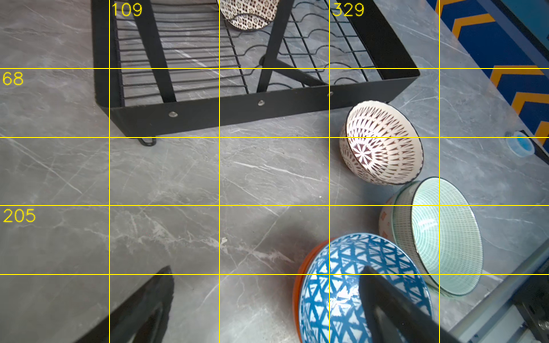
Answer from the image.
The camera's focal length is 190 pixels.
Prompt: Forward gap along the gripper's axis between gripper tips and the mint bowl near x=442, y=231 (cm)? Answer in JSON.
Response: {"answer_cm": 12.4}

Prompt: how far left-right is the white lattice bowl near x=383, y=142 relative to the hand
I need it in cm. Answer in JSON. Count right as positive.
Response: {"right_cm": 18.2}

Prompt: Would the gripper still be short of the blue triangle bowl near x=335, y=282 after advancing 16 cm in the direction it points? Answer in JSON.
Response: {"answer": false}

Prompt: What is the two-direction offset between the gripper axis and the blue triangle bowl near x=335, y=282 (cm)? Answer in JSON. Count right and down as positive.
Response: {"right_cm": 7.4, "down_cm": 10.6}

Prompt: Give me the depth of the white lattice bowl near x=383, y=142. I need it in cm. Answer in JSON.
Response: {"answer_cm": 29.4}

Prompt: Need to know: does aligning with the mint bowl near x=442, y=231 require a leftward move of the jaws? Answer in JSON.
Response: {"answer": false}

